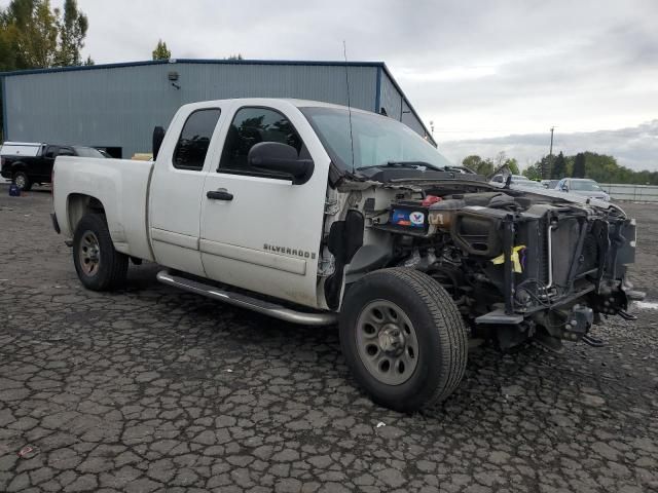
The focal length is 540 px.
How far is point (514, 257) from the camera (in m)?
2.95
